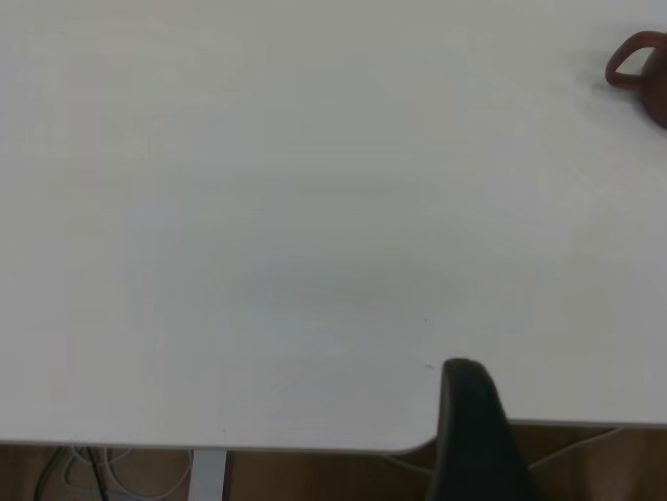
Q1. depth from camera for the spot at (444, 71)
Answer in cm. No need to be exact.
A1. approx. 60 centimeters

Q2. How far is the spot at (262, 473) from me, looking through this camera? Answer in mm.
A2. approx. 1328 millimeters

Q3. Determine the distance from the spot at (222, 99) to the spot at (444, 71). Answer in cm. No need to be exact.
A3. approx. 21 centimeters

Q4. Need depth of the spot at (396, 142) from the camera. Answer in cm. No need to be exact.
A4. approx. 56 centimeters

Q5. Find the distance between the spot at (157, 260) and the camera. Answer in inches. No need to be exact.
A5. approx. 20 inches

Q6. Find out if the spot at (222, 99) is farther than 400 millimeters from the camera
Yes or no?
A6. yes

